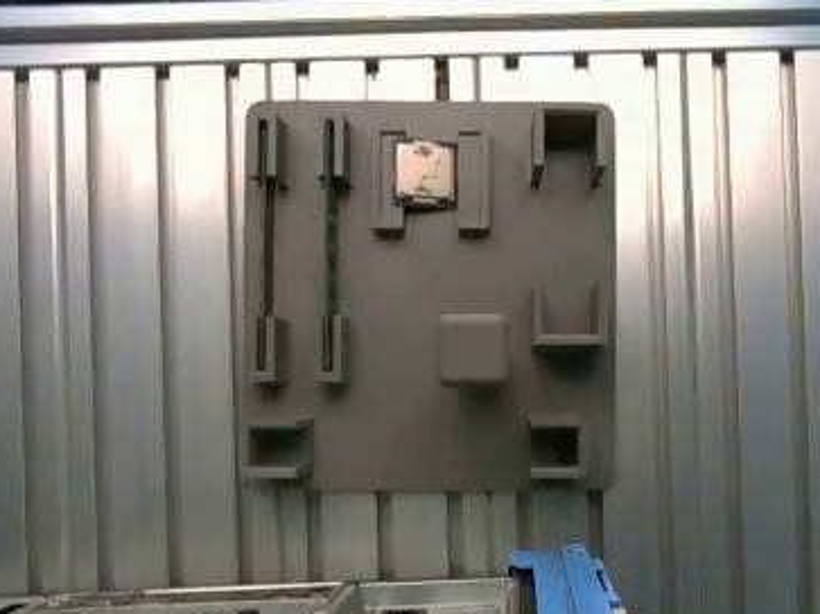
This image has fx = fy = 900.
Input: Could you tell me the width of the grey fixture plate near x=407, y=332?
A) 0.201 metres
B) 0.120 metres
Output: A)
Input: What is the distance between the camera and the grey fixture plate near x=407, y=332?
A) 0.231 metres
B) 0.498 metres
Output: B)
